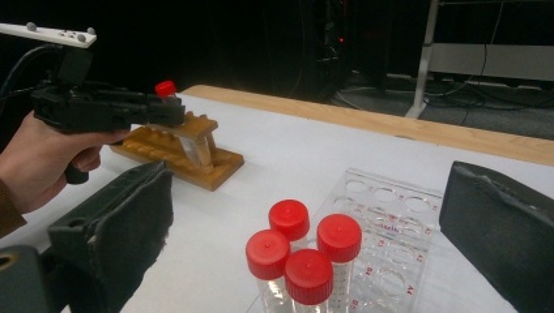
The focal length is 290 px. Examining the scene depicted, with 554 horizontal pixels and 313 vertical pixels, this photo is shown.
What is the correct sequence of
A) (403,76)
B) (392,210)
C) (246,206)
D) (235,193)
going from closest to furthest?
(392,210)
(246,206)
(235,193)
(403,76)

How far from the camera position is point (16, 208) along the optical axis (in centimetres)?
26.6

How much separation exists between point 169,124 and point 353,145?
0.249m

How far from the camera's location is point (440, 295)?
0.225m

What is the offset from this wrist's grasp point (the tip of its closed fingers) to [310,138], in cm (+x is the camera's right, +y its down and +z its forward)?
(4.3, -3.3, 32.6)

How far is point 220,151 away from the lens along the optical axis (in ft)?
1.353

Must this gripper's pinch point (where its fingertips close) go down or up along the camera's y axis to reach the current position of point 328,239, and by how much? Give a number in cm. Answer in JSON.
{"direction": "down", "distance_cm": 3.2}

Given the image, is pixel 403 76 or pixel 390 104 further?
pixel 403 76

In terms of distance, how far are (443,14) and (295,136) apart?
1.729 m

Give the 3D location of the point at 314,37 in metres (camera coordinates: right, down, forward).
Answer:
(0.206, -0.655, 1.558)

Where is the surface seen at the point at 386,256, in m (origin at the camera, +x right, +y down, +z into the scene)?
(0.071, 0.065, 0.183)

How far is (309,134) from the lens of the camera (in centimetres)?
44.8

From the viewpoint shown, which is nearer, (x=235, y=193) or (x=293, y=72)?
(x=235, y=193)

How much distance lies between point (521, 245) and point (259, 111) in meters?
0.494

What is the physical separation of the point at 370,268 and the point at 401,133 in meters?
0.326

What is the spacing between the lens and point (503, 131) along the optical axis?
1.411 metres

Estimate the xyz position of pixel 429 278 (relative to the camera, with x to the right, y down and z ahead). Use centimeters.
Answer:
(12.8, 10.3, 23.7)

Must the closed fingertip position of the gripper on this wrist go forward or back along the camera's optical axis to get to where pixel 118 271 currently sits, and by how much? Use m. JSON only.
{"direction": "back", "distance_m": 0.049}

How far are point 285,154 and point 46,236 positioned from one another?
12.25 inches

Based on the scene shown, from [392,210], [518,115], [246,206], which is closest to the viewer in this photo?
[392,210]

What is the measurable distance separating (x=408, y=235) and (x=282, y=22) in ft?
4.890

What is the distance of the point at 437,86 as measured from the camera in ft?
6.203

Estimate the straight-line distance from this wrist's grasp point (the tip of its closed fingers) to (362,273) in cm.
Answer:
10.2

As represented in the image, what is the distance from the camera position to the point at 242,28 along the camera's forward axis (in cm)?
159.6

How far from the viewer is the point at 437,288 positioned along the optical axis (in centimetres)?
22.9

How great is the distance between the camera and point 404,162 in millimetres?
364

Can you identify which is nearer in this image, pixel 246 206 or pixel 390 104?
pixel 246 206
